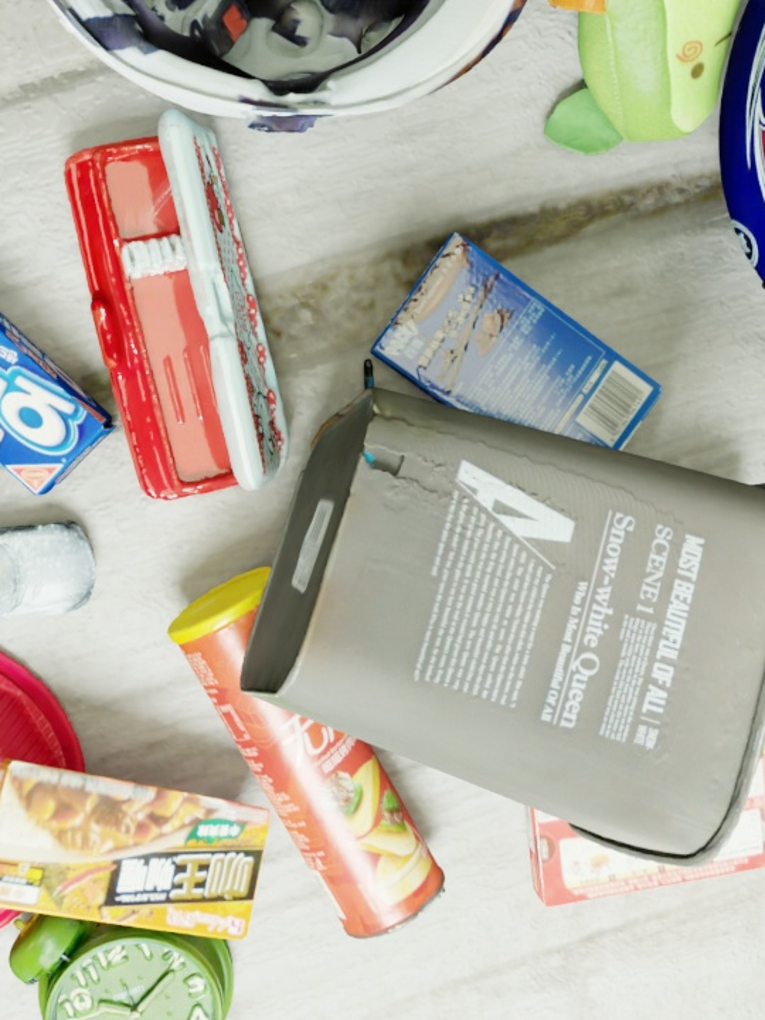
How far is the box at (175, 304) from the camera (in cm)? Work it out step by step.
Edge pixels: (165, 112), (257, 489)
Actual size ≈ 21.0 cm
Apparent size = √((257 - 165)² + (489 - 112)²) = 388 px
Focal length ≈ 1300 px
Depth = focal length × actual size / apparent size = 1300 × 21.0 / 388 = 70.4 cm
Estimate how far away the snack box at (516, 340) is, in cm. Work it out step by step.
Edge pixels: (409, 292), (625, 444)
Actual size ≈ 15.6 cm
Apparent size = √((625 - 409)² + (444 - 292)²) = 264 px
Depth = focal length × actual size / apparent size = 1300 × 15.6 / 264 = 76.8 cm
